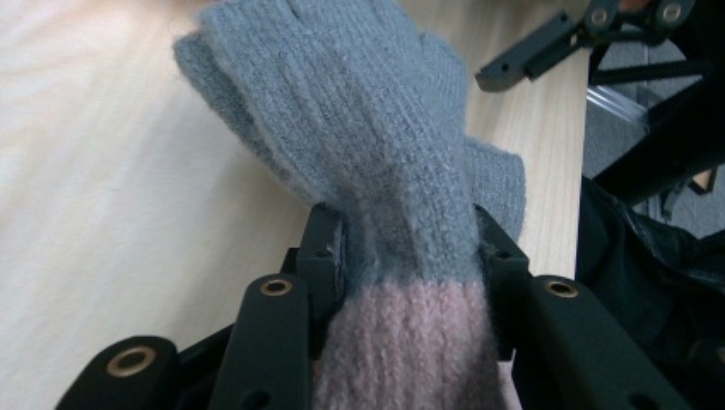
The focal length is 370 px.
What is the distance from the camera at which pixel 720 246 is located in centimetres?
31.2

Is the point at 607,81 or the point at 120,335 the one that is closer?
the point at 120,335

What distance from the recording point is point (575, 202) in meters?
0.195

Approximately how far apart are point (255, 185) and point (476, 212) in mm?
90

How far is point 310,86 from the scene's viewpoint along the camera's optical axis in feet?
0.295

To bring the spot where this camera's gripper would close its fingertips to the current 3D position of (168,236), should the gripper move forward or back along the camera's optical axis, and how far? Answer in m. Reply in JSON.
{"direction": "forward", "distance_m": 0.021}

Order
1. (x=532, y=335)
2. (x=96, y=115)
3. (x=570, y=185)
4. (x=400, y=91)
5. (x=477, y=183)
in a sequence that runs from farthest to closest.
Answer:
(x=570, y=185) > (x=96, y=115) > (x=477, y=183) > (x=400, y=91) > (x=532, y=335)

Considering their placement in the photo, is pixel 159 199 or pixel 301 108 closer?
pixel 301 108

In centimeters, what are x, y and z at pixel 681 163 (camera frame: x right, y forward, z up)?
(31.1, 35.9, 4.1)

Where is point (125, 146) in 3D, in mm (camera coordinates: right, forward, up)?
(-91, 141, 23)

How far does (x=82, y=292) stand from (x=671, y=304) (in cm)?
37.4

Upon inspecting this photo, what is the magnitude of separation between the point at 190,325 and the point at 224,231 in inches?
1.38

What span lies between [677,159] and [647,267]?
0.143 meters

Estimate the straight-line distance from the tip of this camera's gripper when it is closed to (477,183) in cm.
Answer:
3.2

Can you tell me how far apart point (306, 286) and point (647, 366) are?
5.8 cm

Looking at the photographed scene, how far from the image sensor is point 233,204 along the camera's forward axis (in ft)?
0.476

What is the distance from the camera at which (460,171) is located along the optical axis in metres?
0.088

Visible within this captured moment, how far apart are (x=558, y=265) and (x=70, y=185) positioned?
0.207m

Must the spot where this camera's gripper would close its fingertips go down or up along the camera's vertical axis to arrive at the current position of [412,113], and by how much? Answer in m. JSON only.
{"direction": "up", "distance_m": 0.029}

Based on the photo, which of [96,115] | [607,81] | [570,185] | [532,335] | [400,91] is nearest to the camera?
[532,335]

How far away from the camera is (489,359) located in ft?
0.235

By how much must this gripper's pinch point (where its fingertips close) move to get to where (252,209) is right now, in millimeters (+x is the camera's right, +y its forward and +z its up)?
(-53, 33, 6)

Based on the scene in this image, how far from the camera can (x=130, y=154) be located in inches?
5.53

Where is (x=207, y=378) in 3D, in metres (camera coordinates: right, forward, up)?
(-0.027, 0.065, -0.030)

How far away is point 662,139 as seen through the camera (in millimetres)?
362

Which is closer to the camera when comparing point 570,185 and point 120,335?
point 120,335

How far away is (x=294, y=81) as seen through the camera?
3.56 inches
